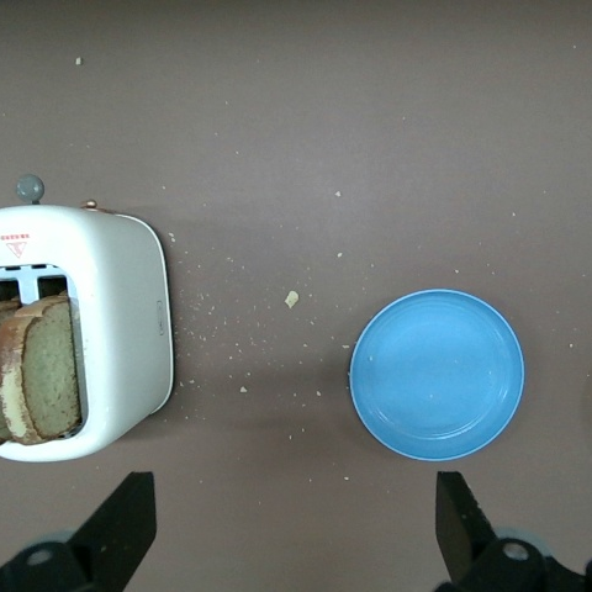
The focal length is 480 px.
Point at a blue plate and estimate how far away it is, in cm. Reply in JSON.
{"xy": [437, 364], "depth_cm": 55.7}
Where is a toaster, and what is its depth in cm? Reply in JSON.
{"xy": [33, 252], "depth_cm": 39.3}
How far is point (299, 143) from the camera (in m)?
0.543
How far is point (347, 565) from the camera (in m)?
0.581
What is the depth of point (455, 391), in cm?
56.0
